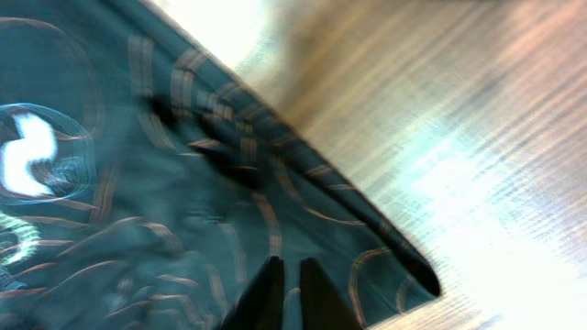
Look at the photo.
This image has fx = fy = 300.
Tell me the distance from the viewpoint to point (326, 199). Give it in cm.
12.2
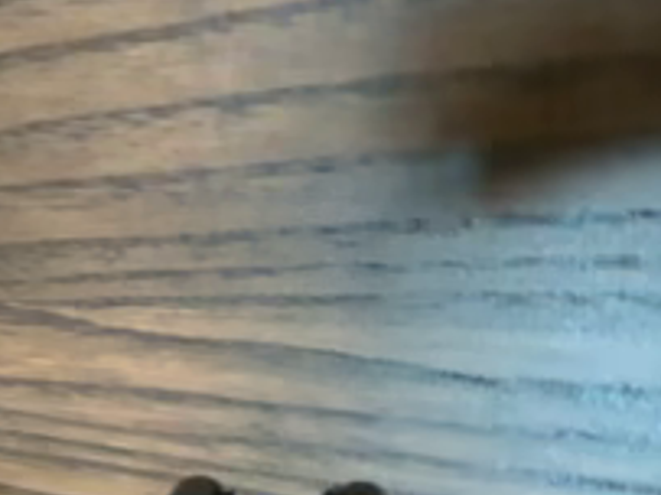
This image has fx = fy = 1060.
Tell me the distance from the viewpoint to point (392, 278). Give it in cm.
11.9
